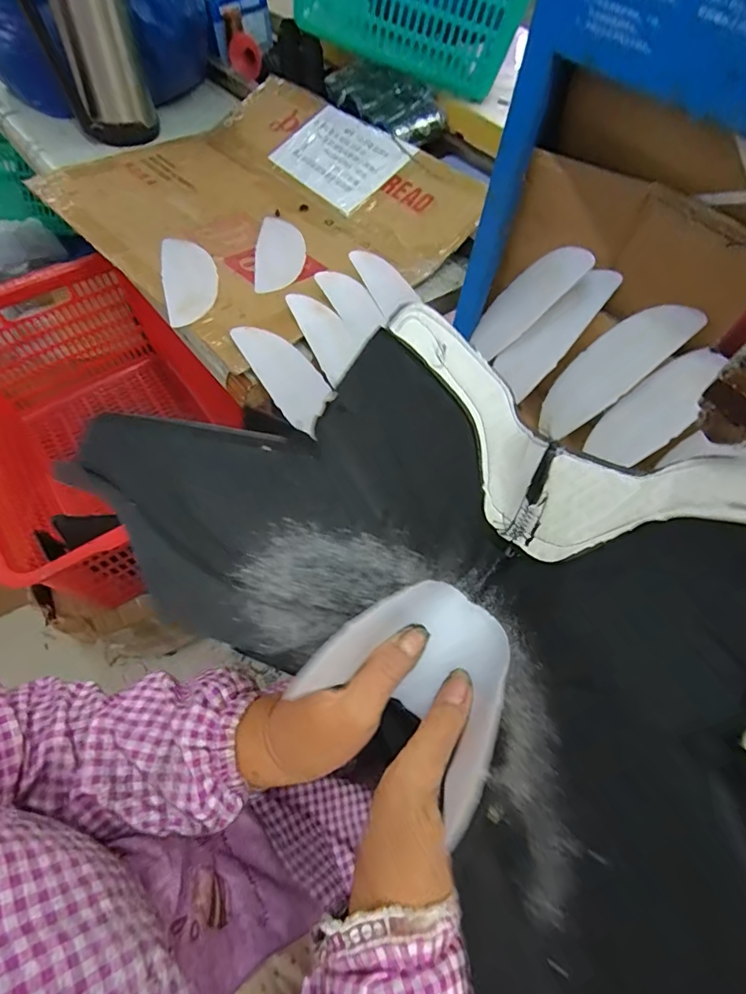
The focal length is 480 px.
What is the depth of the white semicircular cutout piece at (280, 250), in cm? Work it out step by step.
Opposite edges: (275, 216), (275, 292)
True span ≈ 10.2 cm
Span in the image = 292 − 216 = 76 px
Depth = focal length × true span ÷ span in the image = 480 × 10.2 ÷ 76 = 64.4 cm
